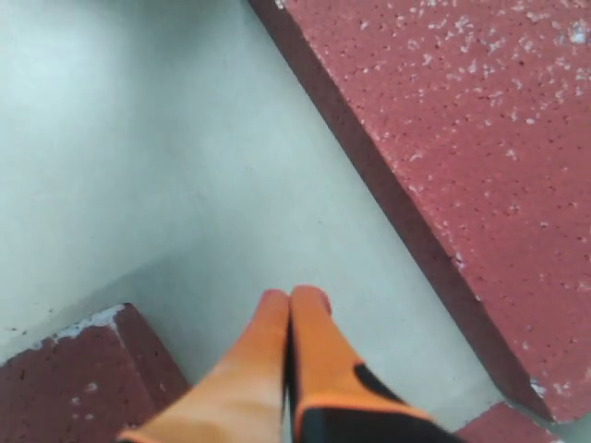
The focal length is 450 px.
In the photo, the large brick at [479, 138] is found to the right of the gripper.
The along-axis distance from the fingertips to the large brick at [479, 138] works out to 7 cm.
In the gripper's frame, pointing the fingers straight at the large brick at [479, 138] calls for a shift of 7 cm to the right and 3 cm up.
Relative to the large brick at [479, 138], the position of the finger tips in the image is lower.
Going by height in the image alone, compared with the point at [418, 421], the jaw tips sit higher.
